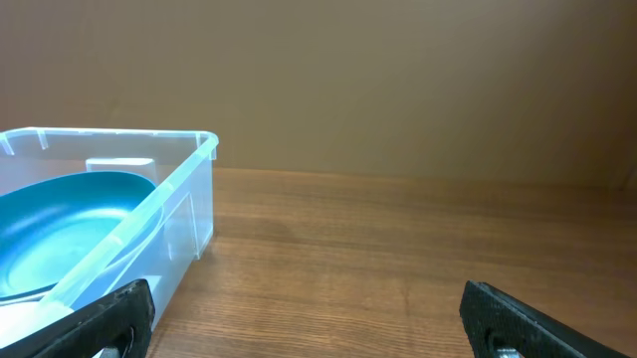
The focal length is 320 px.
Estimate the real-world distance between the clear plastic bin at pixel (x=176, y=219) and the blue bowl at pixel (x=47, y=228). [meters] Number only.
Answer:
0.204
